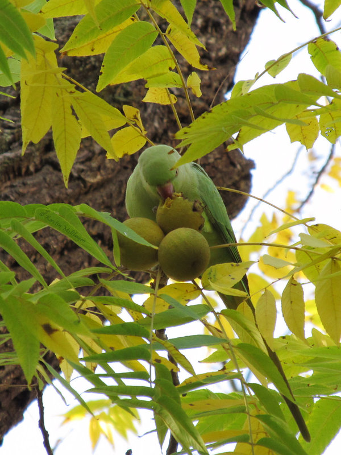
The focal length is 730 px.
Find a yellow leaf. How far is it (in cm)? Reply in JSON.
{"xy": [37, 91], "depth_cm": 68.5}
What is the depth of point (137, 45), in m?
0.690
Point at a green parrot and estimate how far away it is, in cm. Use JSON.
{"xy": [214, 215], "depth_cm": 90.8}
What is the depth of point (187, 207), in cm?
73.6
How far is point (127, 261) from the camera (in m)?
0.694
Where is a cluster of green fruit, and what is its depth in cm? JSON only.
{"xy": [169, 241], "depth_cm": 67.8}
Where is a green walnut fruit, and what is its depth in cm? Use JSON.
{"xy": [183, 254], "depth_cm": 67.2}
